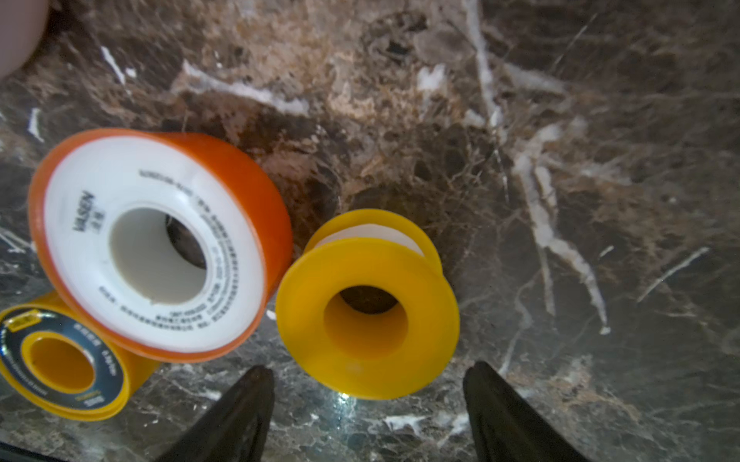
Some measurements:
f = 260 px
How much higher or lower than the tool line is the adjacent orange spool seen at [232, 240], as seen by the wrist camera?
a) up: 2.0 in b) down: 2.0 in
a)
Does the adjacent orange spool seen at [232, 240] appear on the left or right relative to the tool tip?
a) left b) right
a)
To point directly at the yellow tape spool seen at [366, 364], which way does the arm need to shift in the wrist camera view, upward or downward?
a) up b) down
a)
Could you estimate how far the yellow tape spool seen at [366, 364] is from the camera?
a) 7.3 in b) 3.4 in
b)
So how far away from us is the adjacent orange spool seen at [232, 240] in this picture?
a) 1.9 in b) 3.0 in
b)
